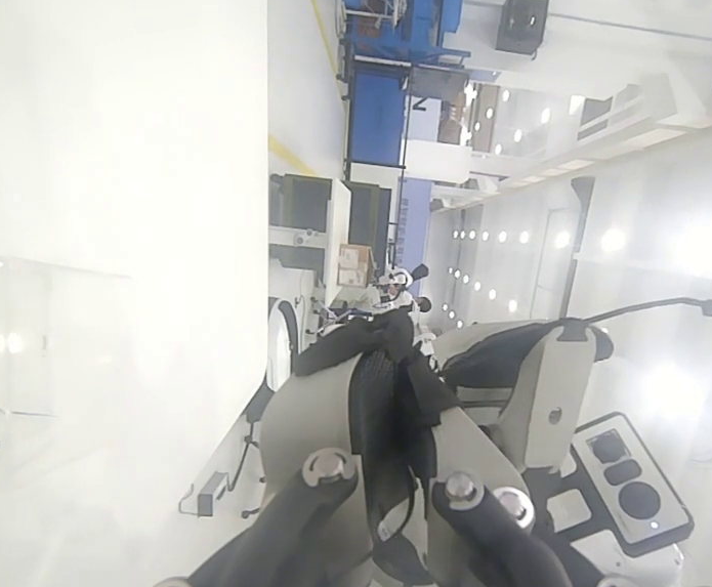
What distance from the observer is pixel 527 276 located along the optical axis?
6879 millimetres

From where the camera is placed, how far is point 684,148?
487.5 centimetres

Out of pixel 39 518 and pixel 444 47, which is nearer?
pixel 39 518

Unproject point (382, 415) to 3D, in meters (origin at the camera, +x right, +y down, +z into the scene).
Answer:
(0.008, 0.036, 0.126)

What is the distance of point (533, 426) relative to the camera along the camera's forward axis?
0.13m

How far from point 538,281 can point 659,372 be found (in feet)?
8.11

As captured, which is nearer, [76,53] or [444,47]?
[76,53]

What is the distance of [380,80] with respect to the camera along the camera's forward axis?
5.91 meters

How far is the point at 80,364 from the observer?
0.31 meters

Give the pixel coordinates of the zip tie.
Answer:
[645, 306]

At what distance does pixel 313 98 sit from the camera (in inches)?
183.28

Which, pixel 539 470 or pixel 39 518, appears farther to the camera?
pixel 39 518

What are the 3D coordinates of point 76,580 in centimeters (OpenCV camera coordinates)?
(-18.3, 19.3, 29.7)

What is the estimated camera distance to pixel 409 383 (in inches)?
5.11

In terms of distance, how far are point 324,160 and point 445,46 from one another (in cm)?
178.7

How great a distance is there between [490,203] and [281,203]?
5.22 metres

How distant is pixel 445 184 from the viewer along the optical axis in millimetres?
7045

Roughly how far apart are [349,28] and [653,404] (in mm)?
5253
